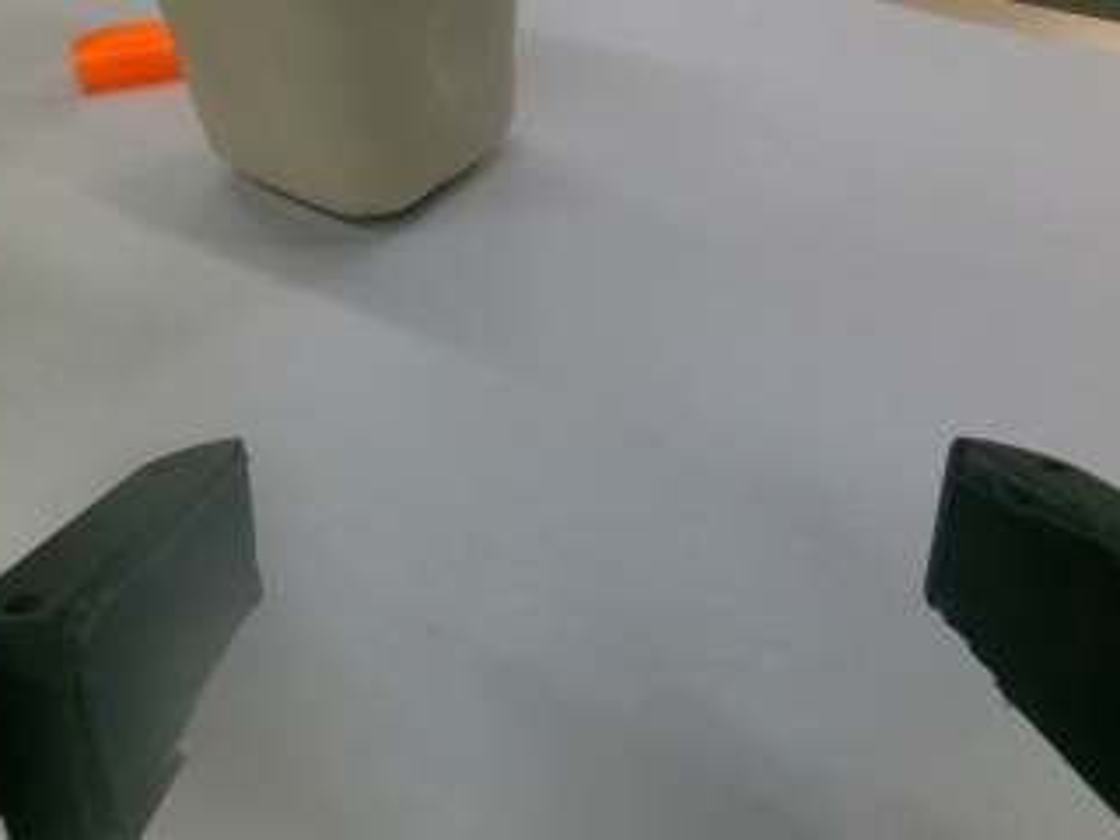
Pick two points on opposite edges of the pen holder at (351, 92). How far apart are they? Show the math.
True size ≈ 9.4 cm
Edge pixels: (197, 108), (512, 108)
Size in the image = 512 - 197 = 315 px
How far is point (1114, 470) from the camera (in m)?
0.17
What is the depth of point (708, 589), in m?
0.15
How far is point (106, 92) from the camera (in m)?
0.29
